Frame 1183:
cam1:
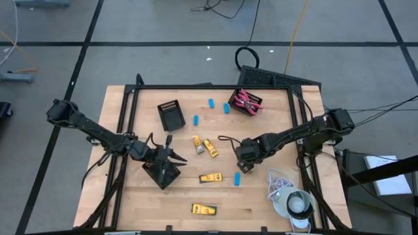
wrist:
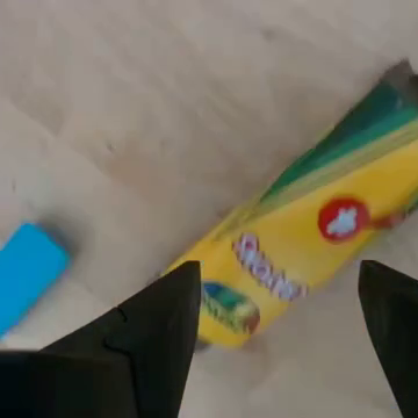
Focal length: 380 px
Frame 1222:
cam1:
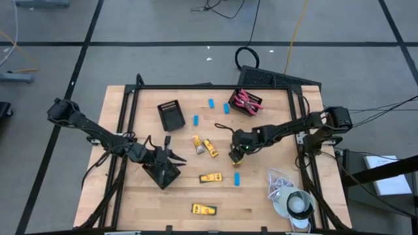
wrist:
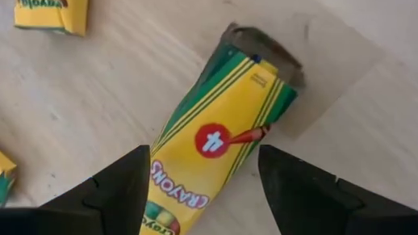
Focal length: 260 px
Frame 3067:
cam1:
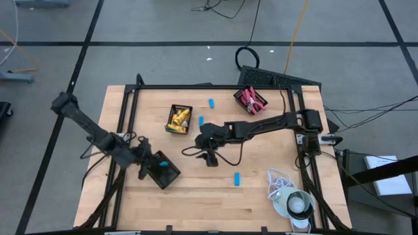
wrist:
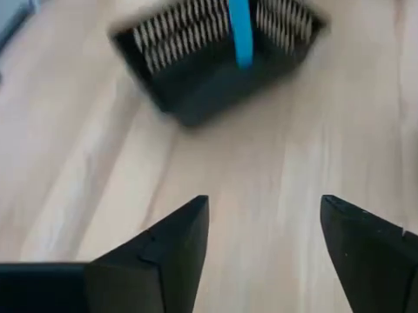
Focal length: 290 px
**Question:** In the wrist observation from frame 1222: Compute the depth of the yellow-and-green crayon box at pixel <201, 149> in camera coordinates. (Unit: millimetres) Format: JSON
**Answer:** {"result_mm": 105}

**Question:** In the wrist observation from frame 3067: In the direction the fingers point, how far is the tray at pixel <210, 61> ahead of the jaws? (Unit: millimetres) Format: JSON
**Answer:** {"result_mm": 206}

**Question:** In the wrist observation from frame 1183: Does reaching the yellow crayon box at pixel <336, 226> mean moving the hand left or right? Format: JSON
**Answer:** {"result": "right"}

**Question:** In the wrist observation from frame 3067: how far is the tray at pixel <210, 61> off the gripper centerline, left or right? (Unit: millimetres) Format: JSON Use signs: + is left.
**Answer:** {"left_mm": 39}

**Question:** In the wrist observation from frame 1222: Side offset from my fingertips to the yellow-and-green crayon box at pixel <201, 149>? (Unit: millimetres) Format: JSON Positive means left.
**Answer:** {"left_mm": 2}

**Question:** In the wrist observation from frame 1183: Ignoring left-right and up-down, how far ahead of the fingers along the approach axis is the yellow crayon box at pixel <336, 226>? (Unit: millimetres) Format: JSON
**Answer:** {"result_mm": 8}

